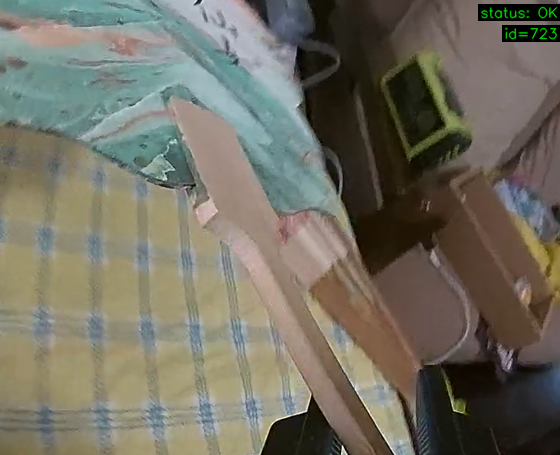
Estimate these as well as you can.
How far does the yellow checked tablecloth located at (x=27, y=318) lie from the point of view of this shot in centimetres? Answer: It's 20.2 centimeters away.
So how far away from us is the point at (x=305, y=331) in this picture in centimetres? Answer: I'd estimate 10.0 centimeters.
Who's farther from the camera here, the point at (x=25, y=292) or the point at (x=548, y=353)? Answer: That would be the point at (x=548, y=353).
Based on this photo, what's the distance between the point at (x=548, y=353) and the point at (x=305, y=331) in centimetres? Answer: Around 131.0 centimeters.
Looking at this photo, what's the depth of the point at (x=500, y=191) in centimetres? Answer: 104.1 centimeters.
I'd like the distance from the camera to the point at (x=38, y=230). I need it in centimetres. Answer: 22.8 centimeters or so.
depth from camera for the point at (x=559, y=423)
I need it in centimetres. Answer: Approximately 165.0 centimeters.
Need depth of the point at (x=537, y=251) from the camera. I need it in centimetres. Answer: It's 101.8 centimeters away.
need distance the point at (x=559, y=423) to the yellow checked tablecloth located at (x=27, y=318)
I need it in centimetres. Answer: Roughly 212.1 centimeters.
